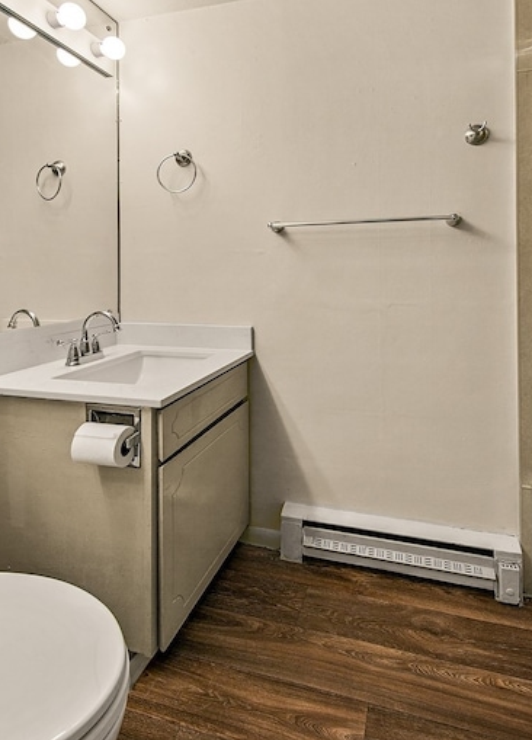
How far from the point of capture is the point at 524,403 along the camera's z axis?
1.64 meters

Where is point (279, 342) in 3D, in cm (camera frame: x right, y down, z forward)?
(6, -13, 189)

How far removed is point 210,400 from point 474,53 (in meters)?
1.46

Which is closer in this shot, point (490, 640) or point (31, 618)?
point (31, 618)

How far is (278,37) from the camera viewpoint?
5.42ft

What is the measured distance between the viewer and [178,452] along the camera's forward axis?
4.74ft

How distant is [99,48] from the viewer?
5.76 ft

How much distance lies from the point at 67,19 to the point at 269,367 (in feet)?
4.75

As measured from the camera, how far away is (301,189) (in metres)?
1.74

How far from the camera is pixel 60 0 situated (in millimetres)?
1600

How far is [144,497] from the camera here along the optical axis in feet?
4.47

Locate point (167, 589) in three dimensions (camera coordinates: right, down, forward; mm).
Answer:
(-255, 552, 1463)

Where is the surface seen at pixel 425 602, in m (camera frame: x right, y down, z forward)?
(0.52, 0.71, 1.73)

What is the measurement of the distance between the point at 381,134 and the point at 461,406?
100 cm

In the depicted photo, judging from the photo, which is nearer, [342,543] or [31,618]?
[31,618]

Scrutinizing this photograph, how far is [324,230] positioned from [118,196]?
2.95 feet

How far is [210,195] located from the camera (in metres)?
1.86

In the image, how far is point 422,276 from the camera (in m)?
1.68

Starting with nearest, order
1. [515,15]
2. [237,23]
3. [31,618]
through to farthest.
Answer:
[31,618], [515,15], [237,23]

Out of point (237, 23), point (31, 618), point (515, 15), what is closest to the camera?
point (31, 618)

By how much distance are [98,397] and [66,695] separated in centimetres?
65

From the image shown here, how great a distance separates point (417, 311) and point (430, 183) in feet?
1.48
